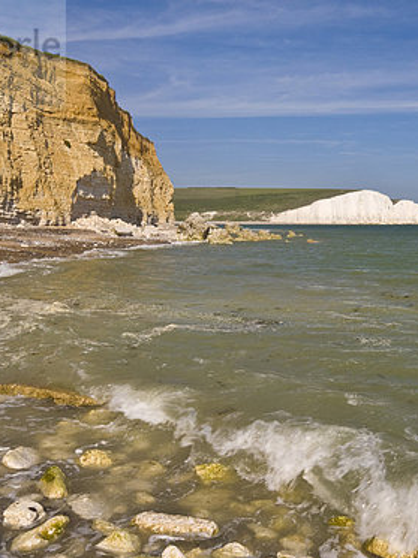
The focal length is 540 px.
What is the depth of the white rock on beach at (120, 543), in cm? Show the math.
Edge pixels: (95, 545), (140, 545)
Physical size ≈ 29.4 cm
Apparent size = 140 - 95 = 45 px
Distance = focal length · physical size / apparent size = 540 · 29.4 / 45 = 352.8 cm
